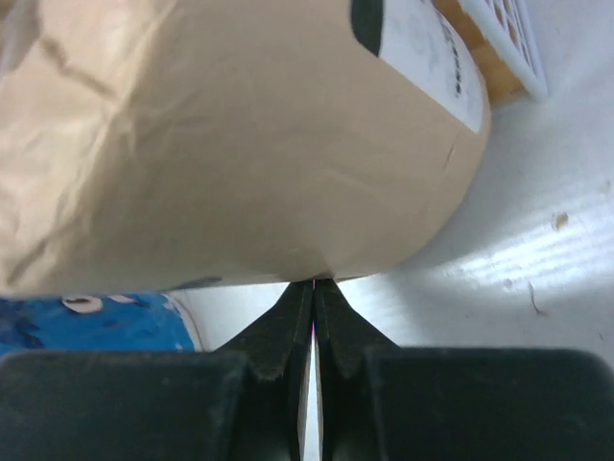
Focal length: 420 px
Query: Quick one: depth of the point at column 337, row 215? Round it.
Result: 9 centimeters.
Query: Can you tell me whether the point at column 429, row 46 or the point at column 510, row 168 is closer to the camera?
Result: The point at column 429, row 46.
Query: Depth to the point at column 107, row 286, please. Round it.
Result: 7 centimeters.
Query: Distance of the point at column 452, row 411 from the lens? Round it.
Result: 3 centimeters.
